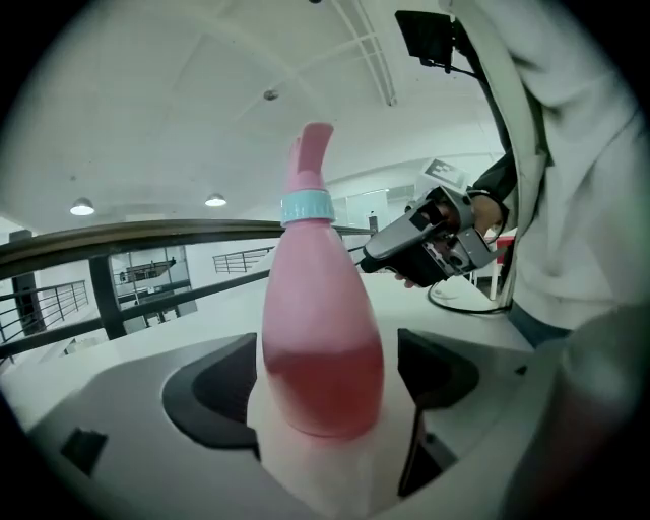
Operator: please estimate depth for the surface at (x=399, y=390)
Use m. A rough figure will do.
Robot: The depth is 0.12 m.
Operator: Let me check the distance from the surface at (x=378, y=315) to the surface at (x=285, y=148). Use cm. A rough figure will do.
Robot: Around 357 cm, point to point.
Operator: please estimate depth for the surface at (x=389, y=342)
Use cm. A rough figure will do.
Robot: Roughly 20 cm from the viewpoint.
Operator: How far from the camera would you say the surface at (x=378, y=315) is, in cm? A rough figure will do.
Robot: Approximately 28 cm.
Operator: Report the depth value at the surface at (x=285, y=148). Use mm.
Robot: That's 2736 mm.
